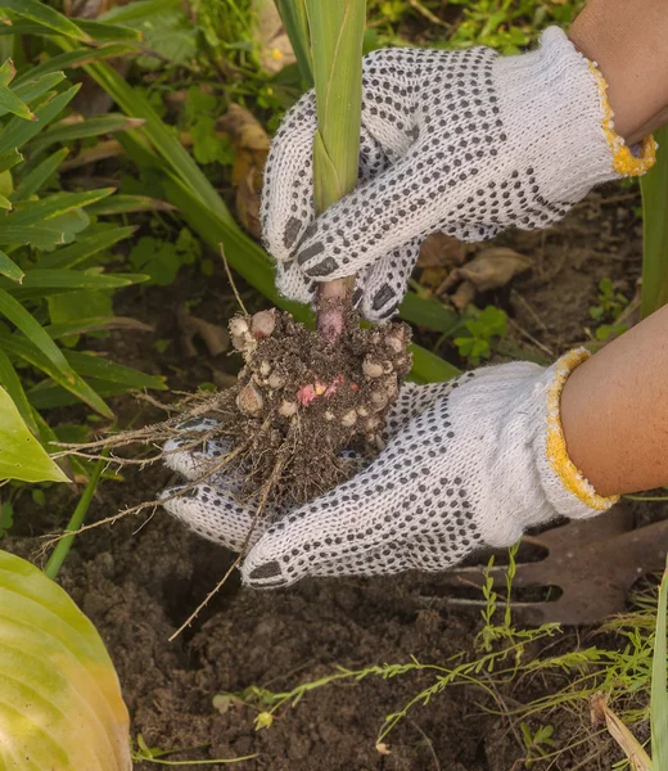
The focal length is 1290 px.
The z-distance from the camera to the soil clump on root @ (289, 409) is 66.9 cm.
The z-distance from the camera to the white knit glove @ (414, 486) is 65.5 cm.
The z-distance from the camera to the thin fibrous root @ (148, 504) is 66.1 cm.
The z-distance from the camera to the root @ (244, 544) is 68.2 cm.
